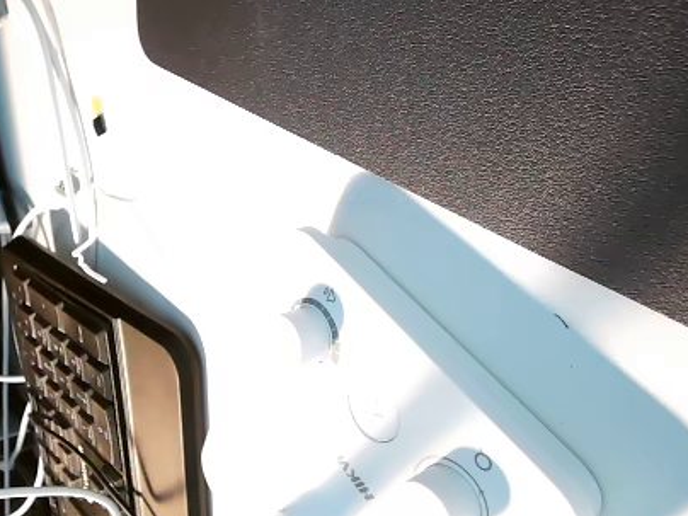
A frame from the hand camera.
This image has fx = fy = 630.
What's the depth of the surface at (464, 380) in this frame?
0.126 m
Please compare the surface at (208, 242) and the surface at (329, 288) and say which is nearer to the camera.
The surface at (329, 288)
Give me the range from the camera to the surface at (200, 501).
0.244 m
